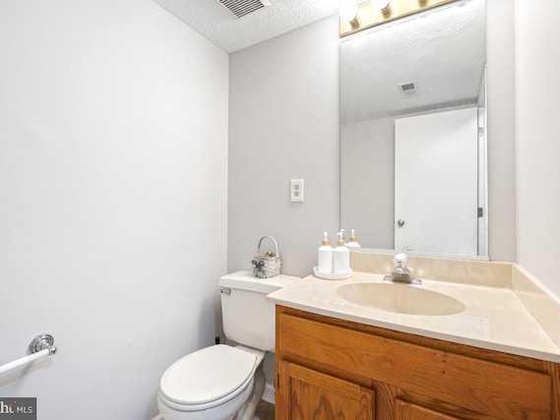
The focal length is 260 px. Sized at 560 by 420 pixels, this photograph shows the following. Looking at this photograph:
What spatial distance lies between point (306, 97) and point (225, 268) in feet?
4.05

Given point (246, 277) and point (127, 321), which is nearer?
point (127, 321)

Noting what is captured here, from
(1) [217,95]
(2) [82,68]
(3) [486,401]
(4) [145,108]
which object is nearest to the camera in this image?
(3) [486,401]

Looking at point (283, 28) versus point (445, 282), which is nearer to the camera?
point (445, 282)

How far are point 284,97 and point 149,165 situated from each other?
0.89 meters

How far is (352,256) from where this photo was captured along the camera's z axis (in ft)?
4.47

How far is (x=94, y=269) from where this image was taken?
113cm

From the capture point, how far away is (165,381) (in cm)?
111

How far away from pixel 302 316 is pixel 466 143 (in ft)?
3.42

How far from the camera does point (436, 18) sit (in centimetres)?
119

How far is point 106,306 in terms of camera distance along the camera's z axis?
117 centimetres

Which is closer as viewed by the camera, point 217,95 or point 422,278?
point 422,278

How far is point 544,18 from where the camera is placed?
2.37ft

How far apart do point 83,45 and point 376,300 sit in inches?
66.1

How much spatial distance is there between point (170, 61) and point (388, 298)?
1.67m

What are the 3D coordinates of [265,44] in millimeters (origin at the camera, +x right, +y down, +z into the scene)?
(-93, -1076, 1670)

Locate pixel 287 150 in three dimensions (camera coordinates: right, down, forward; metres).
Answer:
(0.05, -0.37, 1.58)

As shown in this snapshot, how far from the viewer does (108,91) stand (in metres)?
1.17

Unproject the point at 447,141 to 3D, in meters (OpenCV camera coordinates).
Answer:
(0.77, -0.32, 1.17)

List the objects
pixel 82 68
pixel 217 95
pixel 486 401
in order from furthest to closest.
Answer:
pixel 217 95 → pixel 82 68 → pixel 486 401

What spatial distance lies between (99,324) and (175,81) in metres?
1.30

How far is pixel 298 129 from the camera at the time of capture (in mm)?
1543

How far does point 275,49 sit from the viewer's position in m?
1.63
